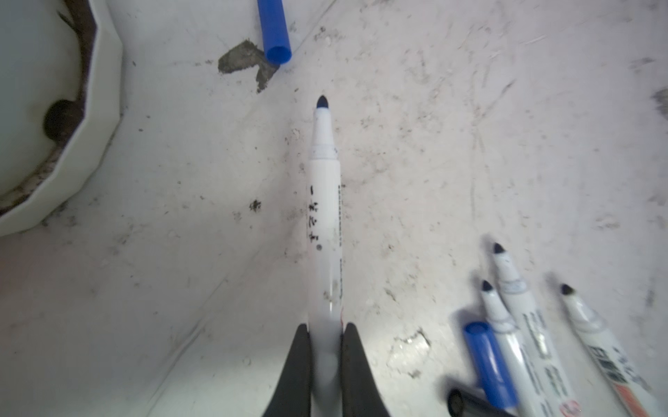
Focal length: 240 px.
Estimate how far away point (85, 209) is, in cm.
11.7
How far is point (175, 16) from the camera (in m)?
0.126
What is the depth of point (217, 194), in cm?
12.1
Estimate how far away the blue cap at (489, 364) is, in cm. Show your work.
Actual size ≈ 1.3 cm
Edge pixels: (477, 369), (503, 360)
Size in the image = √((503 − 477)² + (369 − 360)²) = 28 px
Distance from the camera = focal length × actual size ÷ size in the image = 240 × 1.3 ÷ 28 = 11.1 cm
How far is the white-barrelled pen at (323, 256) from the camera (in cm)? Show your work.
Actual size ≈ 1.2 cm
Edge pixels: (308, 256), (341, 256)
Size in the image = 341 − 308 = 33 px
Distance from the camera = focal length × actual size ÷ size in the image = 240 × 1.2 ÷ 33 = 8.7 cm
